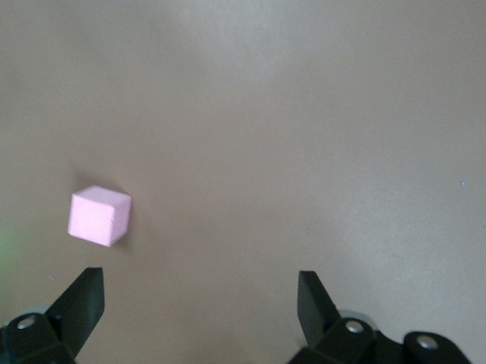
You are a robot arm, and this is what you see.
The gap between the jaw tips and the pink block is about 13.0 inches.
